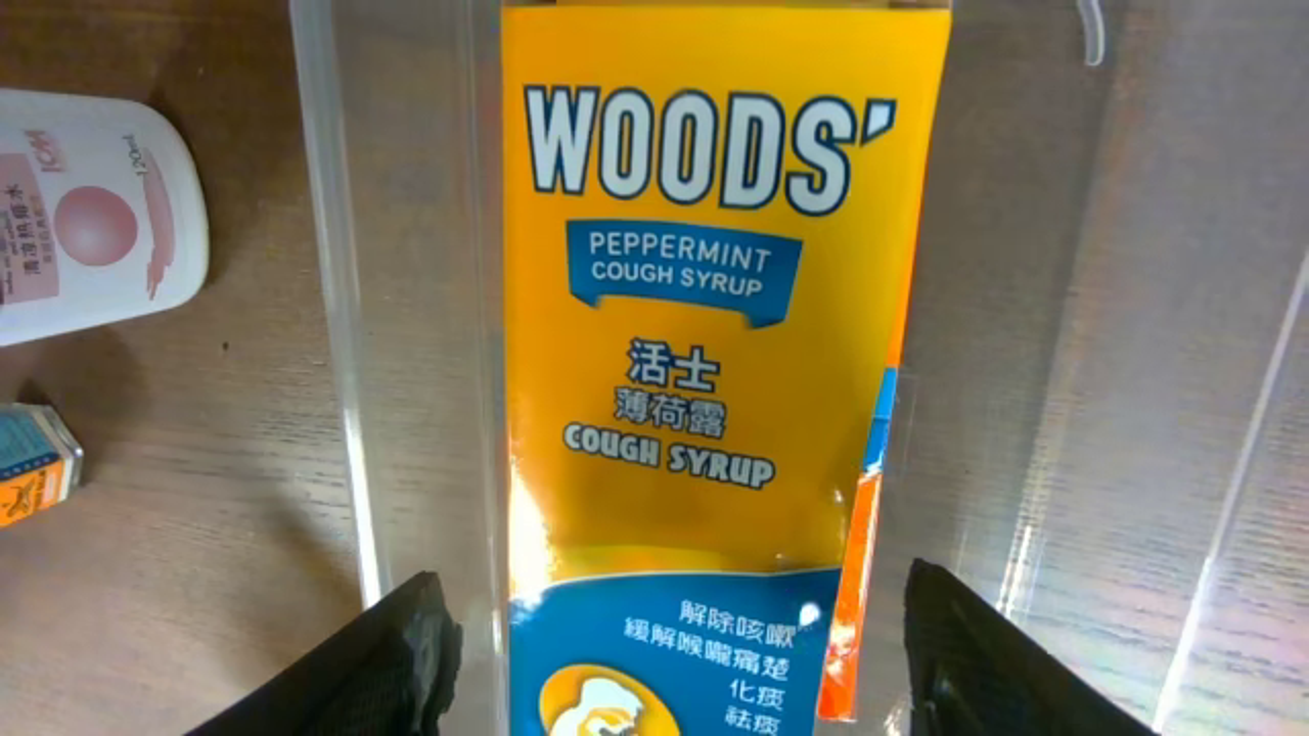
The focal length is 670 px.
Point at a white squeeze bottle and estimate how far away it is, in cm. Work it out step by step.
Location: (103, 203)
Endpoints: (104, 99), (104, 322)
Size in the image = 322 − 99 = 223 px
Actual size ≈ 6.3 cm
Distance = focal length × actual size ÷ size in the image = 670 × 6.3 ÷ 223 = 18.9 cm
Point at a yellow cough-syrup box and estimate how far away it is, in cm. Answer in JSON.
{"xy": [720, 125], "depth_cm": 8.3}
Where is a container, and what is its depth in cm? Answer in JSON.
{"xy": [1097, 458], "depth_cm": 16.4}
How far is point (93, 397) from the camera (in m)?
0.252
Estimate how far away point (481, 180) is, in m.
0.188
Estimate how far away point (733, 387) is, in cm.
9.3
